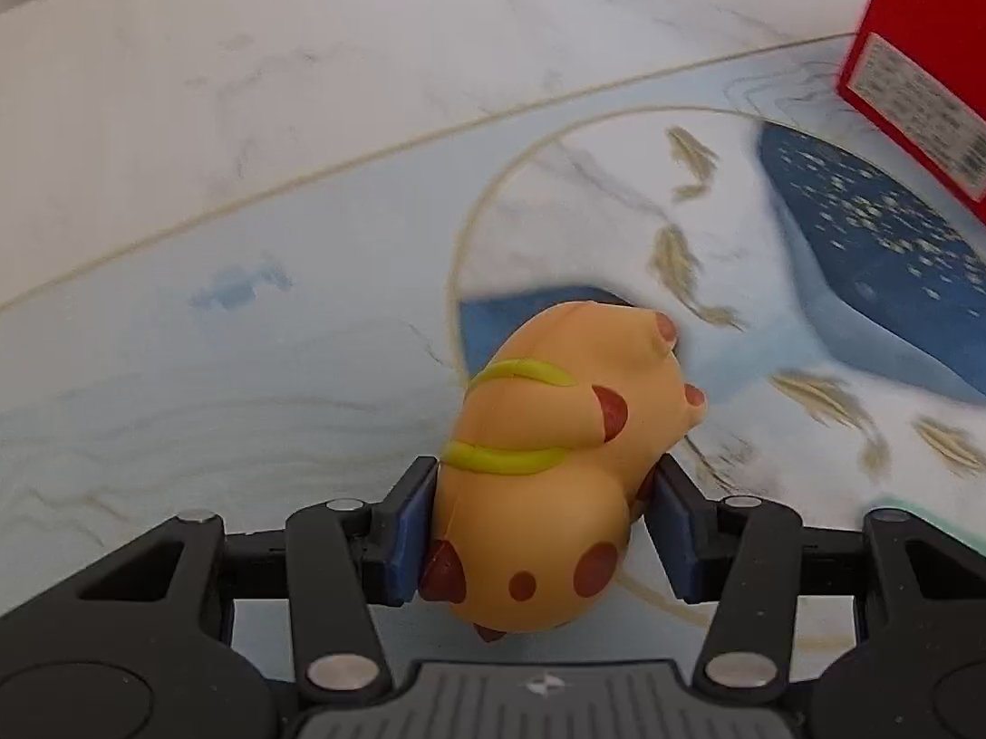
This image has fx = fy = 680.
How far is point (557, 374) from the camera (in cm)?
13.2
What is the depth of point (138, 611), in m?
0.061
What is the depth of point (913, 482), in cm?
19.7
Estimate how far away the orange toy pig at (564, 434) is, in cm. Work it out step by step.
Actual size ~ 7.2 cm
Opposite edges: (463, 619), (635, 306)
Size in pixels = sqrt((635 - 463)**2 + (619 - 306)**2) = 357 px
Depth = focal length * actual size / size in pixels = 680 * 7.2 / 357 = 13.7 cm
